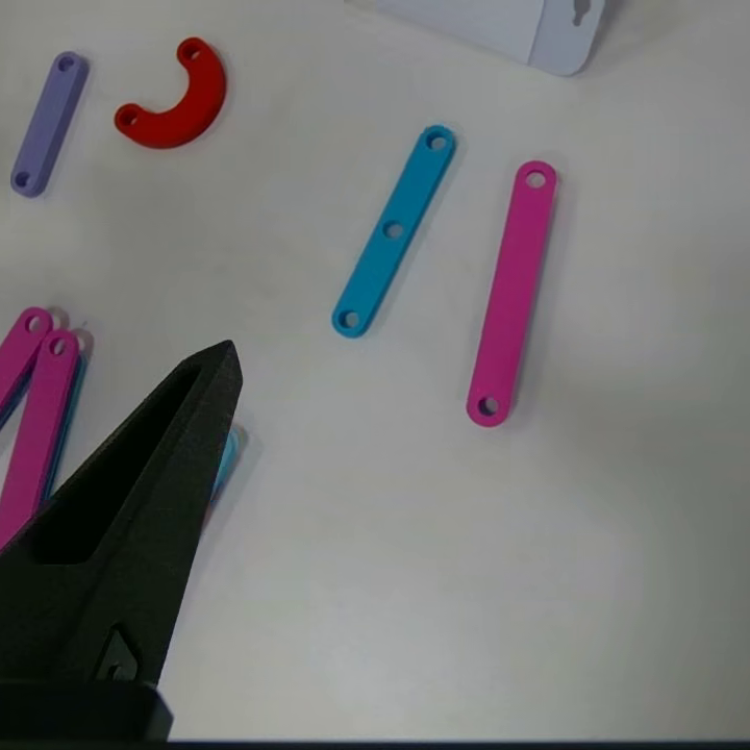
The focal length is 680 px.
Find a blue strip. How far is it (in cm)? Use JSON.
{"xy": [431, 154], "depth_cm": 34.6}
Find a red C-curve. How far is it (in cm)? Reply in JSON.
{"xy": [168, 128], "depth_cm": 37.2}
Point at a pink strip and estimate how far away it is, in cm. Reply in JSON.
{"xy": [533, 183], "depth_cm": 33.7}
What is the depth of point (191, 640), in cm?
32.4
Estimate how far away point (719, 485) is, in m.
0.305
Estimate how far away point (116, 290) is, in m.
0.366
